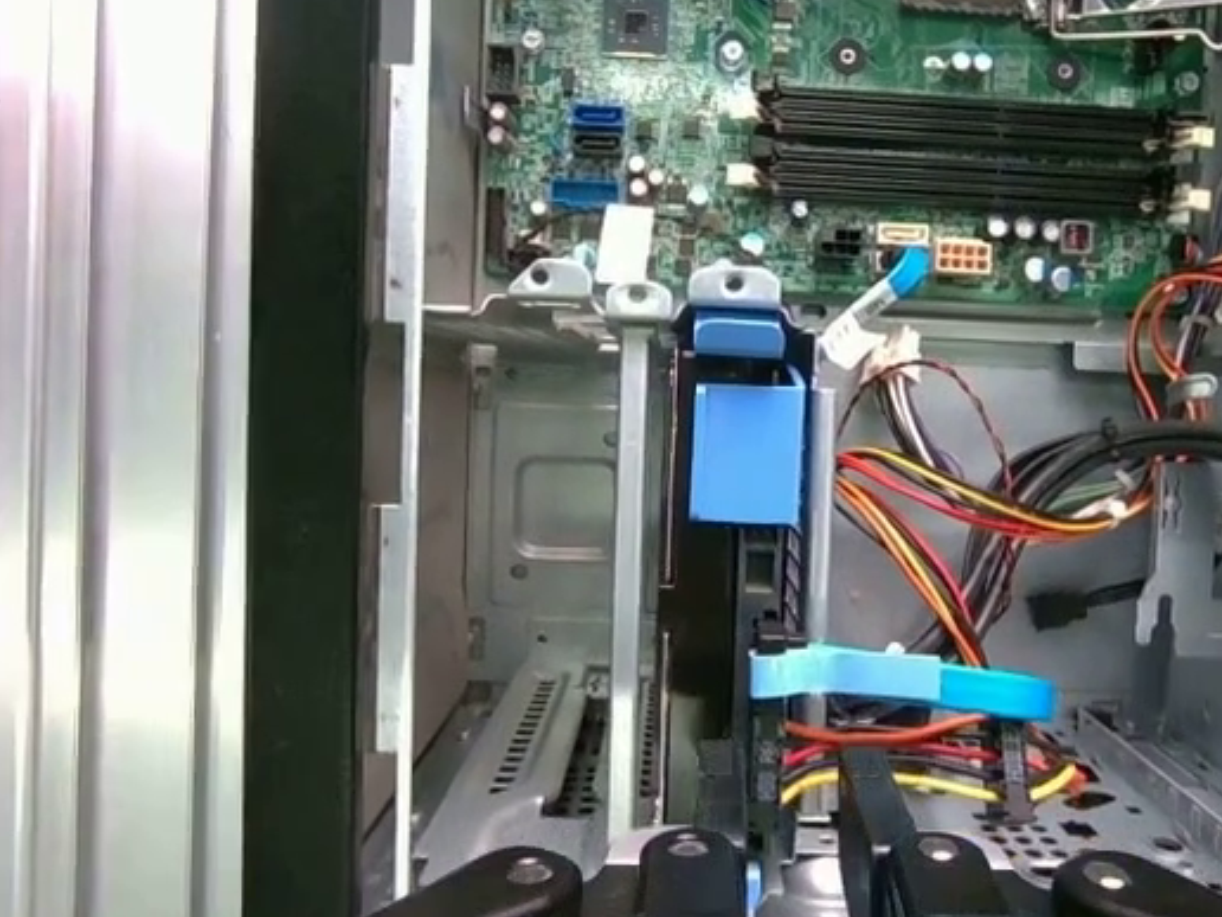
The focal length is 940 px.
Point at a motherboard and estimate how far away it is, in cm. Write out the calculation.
Position in the image: (777, 58)
Endpoints: (486, 78), (1204, 78)
Span in the image = 1204 - 486 = 718 px
Actual span ≈ 24.1 cm
Distance from the camera = focal length * actual span / span in the image = 940 * 24.1 / 718 = 31.6 cm
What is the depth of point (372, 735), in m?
0.164
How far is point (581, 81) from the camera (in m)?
0.307
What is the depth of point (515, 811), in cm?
21.2
